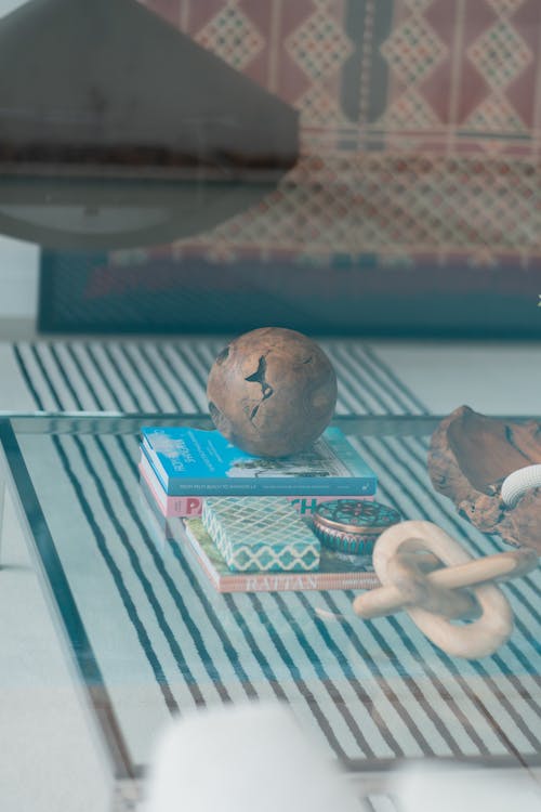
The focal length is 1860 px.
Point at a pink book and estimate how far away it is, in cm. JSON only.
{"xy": [197, 502], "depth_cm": 242.5}
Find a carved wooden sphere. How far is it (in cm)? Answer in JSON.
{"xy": [272, 392], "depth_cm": 245.9}
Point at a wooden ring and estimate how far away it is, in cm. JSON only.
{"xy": [437, 624], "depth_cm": 214.1}
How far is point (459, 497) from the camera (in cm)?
253.0
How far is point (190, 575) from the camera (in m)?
2.265
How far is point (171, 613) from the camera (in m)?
2.178
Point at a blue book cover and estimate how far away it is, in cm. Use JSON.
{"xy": [252, 472], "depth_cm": 247.0}
